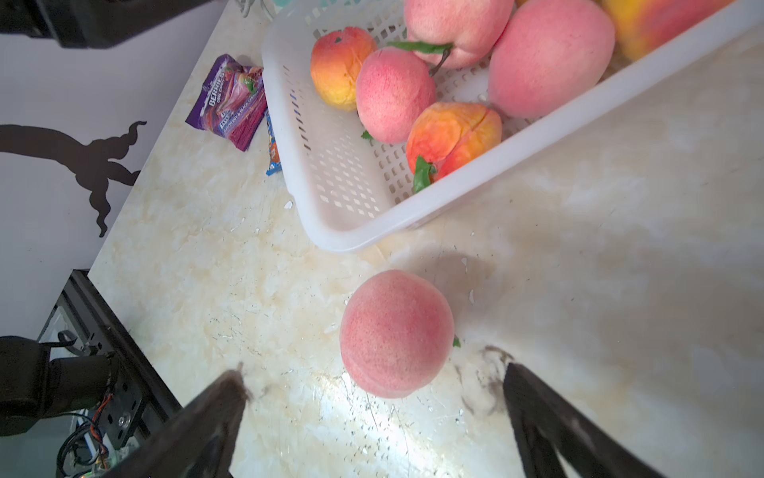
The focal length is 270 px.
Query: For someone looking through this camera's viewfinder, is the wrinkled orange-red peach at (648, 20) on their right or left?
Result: right
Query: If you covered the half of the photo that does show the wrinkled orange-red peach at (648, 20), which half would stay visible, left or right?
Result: left
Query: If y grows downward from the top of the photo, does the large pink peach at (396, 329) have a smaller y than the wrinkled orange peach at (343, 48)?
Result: no
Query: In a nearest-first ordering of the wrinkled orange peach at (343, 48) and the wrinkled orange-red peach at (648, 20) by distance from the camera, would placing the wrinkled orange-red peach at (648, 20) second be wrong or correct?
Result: wrong
